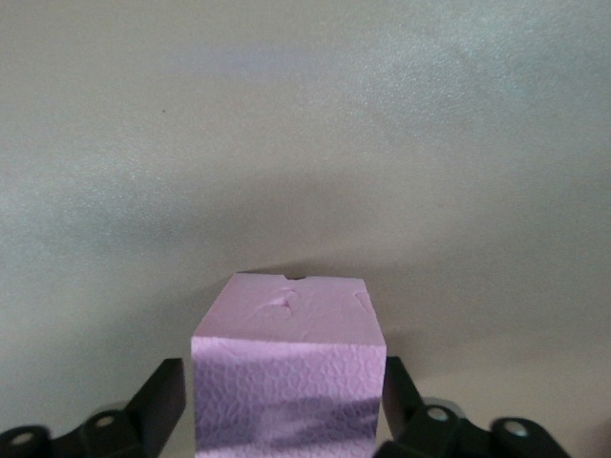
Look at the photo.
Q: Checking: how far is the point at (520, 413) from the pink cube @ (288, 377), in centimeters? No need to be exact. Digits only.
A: 14
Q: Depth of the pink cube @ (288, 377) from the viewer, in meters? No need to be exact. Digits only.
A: 0.11
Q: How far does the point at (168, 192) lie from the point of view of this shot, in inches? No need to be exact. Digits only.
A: 6
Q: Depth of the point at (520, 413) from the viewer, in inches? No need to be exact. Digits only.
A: 7
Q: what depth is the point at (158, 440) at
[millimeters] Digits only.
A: 126
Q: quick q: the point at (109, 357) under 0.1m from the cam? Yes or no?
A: No.
